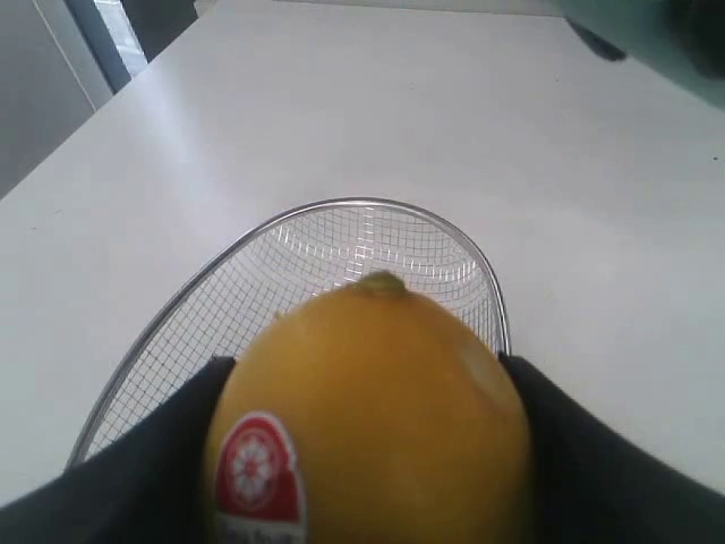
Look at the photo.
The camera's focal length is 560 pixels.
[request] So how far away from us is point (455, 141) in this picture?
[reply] 0.532 m.
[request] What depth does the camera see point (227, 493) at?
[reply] 0.081 m.
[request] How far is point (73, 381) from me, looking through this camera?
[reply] 0.406 m.
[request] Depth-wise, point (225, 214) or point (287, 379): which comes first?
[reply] Point (287, 379).
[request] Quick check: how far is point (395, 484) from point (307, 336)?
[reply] 0.025 m.
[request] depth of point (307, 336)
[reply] 0.087 m.
